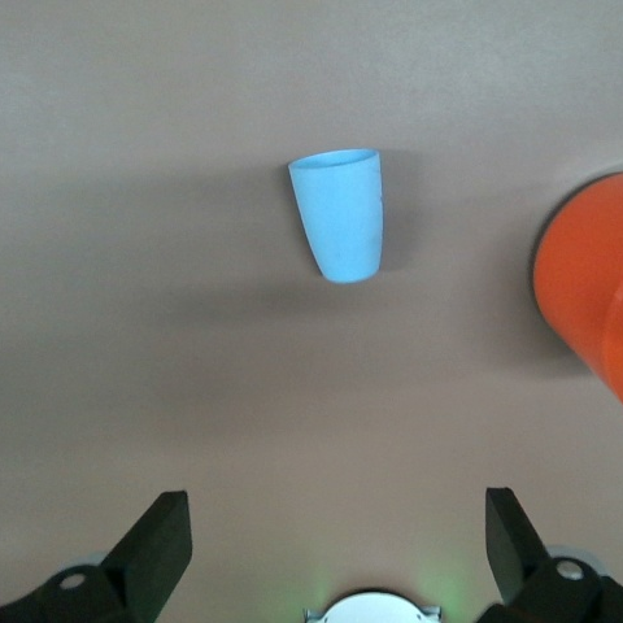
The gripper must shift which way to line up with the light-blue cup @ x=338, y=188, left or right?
left
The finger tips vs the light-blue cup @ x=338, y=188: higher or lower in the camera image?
lower
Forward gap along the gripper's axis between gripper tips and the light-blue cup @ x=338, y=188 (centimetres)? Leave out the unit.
25.9
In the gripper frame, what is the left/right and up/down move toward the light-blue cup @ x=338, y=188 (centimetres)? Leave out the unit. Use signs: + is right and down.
(-1.4, -13.1)
